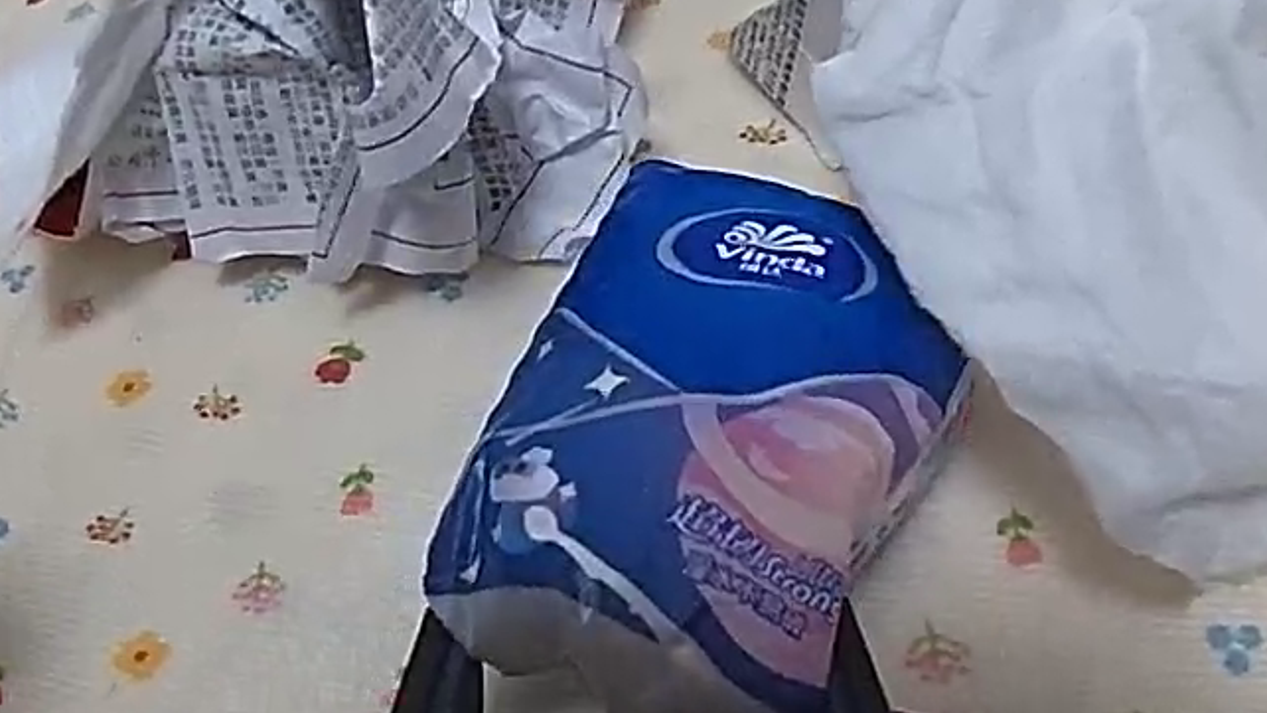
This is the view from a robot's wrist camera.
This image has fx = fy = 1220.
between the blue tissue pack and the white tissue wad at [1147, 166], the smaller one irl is the blue tissue pack.
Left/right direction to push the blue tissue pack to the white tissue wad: right.
